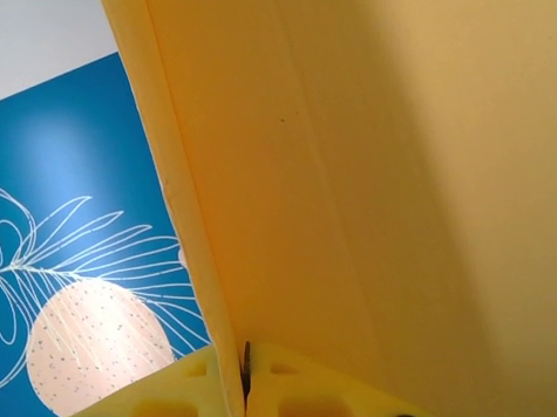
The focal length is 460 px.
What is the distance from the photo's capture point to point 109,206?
480mm

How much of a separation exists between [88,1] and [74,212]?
22.7 centimetres

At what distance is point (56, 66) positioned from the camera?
0.477 metres

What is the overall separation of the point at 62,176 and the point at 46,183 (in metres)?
0.021

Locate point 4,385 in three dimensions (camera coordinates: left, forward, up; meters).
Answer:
(0.314, 0.504, -0.204)

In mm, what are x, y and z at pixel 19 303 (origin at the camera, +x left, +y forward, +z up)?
(291, 496, -108)

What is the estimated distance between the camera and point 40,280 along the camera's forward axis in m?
0.492

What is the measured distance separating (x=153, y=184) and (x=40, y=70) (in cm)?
17.9

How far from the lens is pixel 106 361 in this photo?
0.491 meters

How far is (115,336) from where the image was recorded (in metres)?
0.488

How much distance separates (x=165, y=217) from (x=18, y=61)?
24.1 cm

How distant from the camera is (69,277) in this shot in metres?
0.489

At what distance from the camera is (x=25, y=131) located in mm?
484

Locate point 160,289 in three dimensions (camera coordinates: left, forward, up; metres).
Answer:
(0.125, 0.480, -0.086)

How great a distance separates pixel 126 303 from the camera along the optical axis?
0.485m

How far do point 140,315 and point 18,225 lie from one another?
6.75 inches

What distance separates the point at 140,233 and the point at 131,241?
0.013 m

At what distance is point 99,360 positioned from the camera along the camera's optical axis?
49.1cm
